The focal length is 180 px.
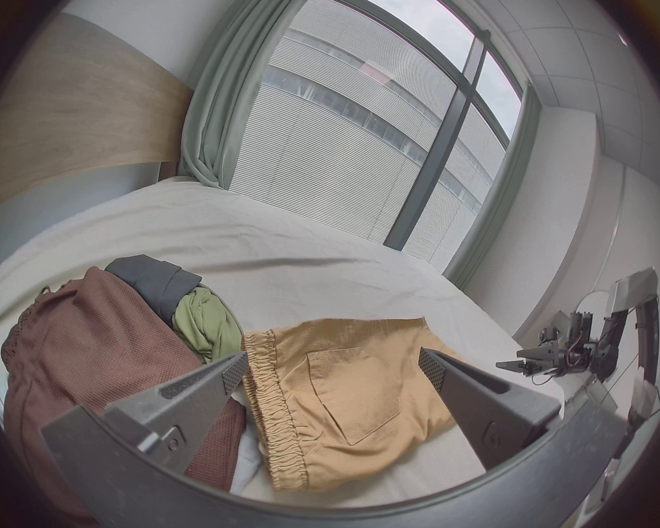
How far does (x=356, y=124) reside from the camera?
0.991 metres

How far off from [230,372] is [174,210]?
0.619 metres

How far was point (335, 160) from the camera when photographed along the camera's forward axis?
42.42 inches

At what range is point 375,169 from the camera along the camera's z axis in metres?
1.185

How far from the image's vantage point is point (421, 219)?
139.6 cm

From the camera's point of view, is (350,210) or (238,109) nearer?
(238,109)

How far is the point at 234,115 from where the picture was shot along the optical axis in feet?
2.275

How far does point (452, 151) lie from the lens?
1166mm

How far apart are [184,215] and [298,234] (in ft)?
1.373

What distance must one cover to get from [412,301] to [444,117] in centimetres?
156.2

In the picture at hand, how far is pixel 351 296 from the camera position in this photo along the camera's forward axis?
0.471 metres

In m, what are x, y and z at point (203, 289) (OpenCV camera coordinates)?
(-0.183, 0.037, 0.232)

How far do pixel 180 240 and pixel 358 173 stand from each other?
113.1cm

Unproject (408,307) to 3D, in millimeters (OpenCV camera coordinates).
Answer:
(250, 139, 552)

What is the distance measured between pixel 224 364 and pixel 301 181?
3.832 feet

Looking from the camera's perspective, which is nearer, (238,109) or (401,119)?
(238,109)

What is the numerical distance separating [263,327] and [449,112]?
1.900 m

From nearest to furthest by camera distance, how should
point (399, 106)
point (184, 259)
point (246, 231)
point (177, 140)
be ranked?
1. point (184, 259)
2. point (246, 231)
3. point (177, 140)
4. point (399, 106)

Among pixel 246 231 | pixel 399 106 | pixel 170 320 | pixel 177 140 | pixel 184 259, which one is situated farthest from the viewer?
pixel 399 106

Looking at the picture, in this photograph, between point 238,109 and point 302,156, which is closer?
point 238,109

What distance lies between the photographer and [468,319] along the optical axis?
2.238 feet

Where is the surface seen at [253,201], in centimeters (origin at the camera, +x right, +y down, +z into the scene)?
(-41.1, -33.5, 91.2)

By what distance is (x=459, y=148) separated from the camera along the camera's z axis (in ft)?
3.810
